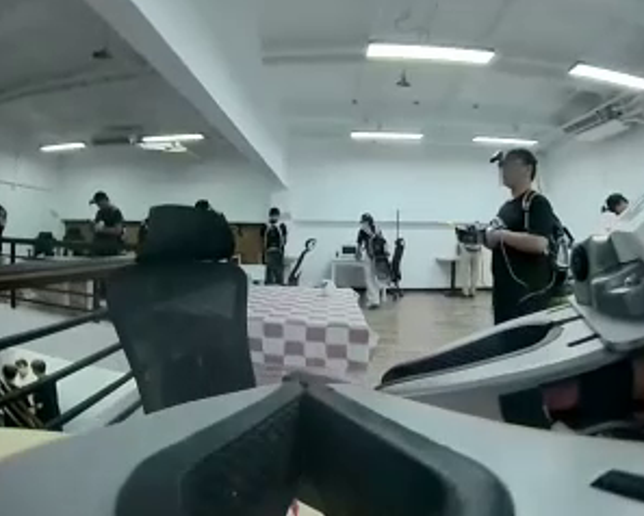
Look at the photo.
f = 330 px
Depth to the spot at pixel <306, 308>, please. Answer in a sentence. The estimated depth of the spot at pixel <306, 308> from the camera is 1.66 m.
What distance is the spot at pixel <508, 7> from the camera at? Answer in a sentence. In camera coordinates, the spot at pixel <508, 7> has a depth of 2.74 m.
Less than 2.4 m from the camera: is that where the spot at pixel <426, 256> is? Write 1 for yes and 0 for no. 0
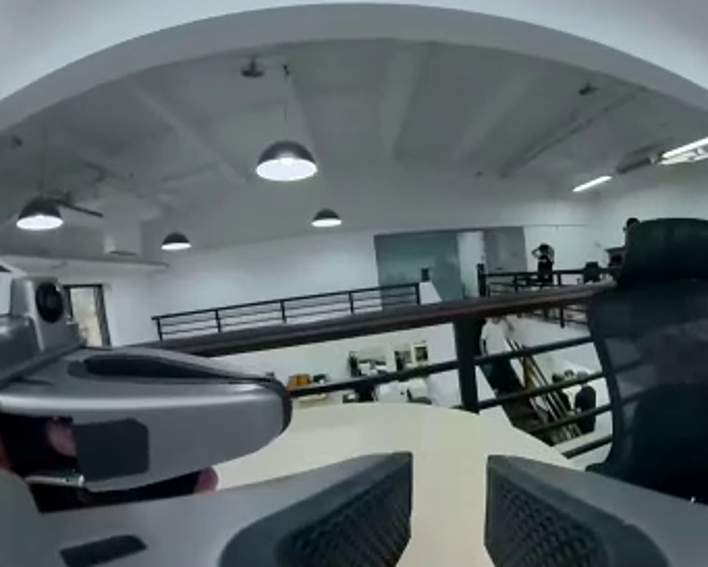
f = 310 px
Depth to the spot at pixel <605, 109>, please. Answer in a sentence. The estimated depth of the spot at pixel <605, 109> from the camera is 3.24 m.
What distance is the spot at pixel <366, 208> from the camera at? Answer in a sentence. In camera coordinates, the spot at pixel <366, 208> has a depth of 5.95 m.
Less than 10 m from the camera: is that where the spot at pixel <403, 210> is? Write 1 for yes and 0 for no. 1
